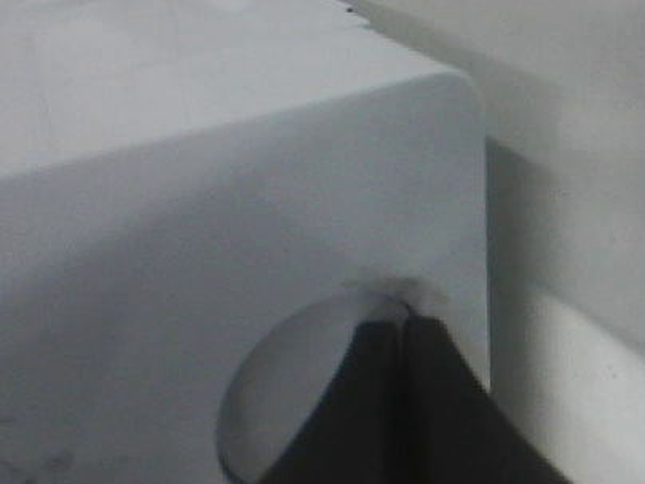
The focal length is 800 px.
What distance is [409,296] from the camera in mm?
114

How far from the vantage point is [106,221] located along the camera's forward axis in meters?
0.092

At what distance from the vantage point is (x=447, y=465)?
0.267 feet

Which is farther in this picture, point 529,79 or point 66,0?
point 66,0

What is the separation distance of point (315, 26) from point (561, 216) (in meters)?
0.056

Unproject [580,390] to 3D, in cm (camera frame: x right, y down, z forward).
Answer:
(4.3, 2.5, 13.3)

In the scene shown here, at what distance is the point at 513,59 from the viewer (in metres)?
0.130

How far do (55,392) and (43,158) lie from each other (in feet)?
0.089

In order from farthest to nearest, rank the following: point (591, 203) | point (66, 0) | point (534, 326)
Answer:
point (66, 0)
point (534, 326)
point (591, 203)

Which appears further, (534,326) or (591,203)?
(534,326)

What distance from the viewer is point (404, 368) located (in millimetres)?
104

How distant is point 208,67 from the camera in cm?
12.3

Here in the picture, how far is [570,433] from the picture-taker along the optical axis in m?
0.138

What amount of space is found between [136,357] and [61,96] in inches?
1.51

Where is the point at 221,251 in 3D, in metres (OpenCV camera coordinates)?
(-0.012, 0.001, 0.099)

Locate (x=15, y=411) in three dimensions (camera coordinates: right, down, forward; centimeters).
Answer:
(-3.5, 1.9, 9.7)

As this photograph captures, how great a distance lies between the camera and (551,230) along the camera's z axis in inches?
5.12

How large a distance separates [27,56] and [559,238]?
0.091 meters

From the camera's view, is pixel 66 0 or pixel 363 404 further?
pixel 66 0

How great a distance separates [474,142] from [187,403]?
0.051 m

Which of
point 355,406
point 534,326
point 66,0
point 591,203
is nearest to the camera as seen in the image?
point 355,406

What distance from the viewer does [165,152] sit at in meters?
0.096

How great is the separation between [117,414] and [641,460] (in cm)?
7.7
